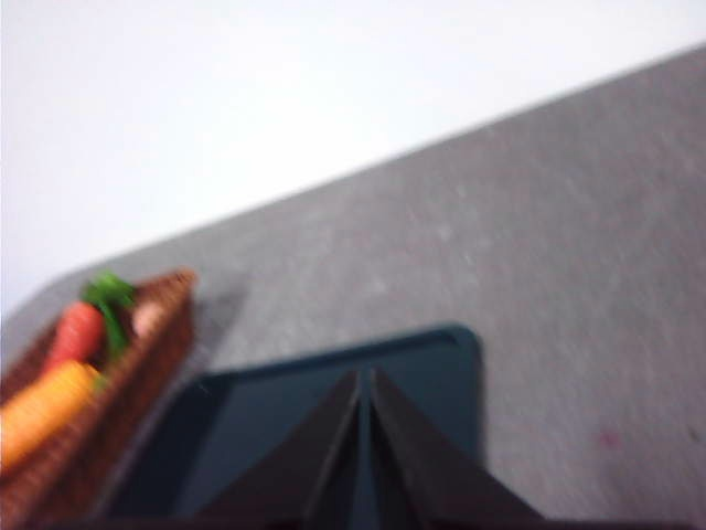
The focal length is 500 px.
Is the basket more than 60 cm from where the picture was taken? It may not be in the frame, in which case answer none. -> no
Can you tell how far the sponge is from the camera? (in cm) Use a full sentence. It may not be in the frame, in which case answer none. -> none
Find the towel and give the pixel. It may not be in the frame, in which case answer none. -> none
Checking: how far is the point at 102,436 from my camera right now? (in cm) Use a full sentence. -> The distance from the camera to the point at 102,436 is 38.6 cm.
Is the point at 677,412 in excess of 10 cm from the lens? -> yes
